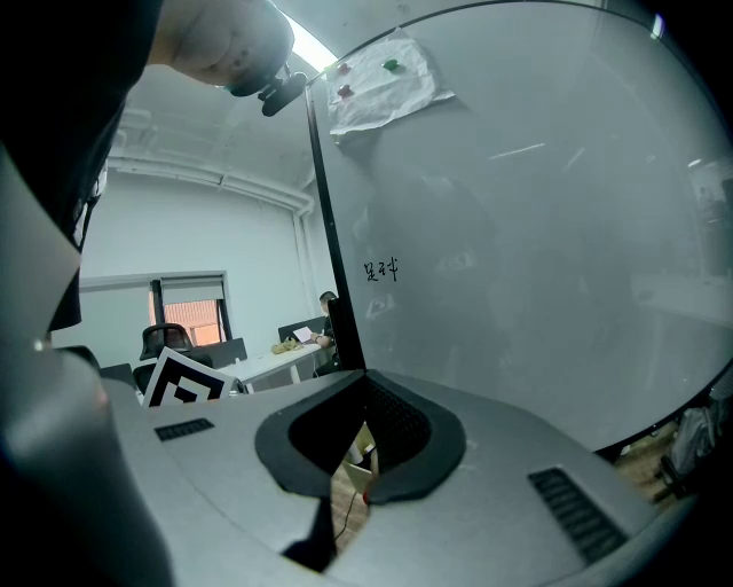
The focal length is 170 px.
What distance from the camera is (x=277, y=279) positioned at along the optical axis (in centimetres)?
222.3

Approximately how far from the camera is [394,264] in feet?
0.70

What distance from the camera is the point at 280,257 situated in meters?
2.30

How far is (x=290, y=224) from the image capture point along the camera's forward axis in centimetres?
253.0

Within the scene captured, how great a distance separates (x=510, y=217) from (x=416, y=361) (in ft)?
0.66

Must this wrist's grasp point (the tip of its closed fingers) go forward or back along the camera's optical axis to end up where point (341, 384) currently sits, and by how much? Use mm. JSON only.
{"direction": "back", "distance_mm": 18}

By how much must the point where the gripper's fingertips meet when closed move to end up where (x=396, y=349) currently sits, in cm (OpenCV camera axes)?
(4.6, 2.4, 11.6)

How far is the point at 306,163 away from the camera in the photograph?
2391 millimetres

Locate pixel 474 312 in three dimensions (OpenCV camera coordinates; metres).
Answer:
(0.117, 0.023, 0.171)

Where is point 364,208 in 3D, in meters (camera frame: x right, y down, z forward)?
(-0.003, -0.115, 0.226)

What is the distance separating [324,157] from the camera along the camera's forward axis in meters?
0.25

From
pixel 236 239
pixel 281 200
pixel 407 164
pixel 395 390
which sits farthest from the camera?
pixel 281 200

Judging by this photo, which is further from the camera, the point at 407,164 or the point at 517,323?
the point at 407,164

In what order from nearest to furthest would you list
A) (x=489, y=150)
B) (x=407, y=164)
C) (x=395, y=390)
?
(x=395, y=390) → (x=489, y=150) → (x=407, y=164)

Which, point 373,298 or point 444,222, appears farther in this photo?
point 373,298

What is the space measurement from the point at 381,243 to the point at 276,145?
9.652 ft

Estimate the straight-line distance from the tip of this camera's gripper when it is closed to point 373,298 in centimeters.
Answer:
13.4

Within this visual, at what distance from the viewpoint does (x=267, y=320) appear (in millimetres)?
2002

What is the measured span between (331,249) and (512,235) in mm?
236

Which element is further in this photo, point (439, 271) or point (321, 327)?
point (321, 327)

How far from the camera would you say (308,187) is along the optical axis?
98.29 inches

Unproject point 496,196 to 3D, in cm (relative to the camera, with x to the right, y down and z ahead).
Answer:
(13.7, -10.0, 14.6)

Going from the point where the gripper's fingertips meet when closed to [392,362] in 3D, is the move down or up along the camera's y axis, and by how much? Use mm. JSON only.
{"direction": "down", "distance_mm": 46}

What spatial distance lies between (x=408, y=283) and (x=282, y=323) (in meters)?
2.30

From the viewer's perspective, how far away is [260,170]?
7.012ft

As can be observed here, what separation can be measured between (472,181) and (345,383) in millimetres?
225

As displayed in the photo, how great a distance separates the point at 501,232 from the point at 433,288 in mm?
96
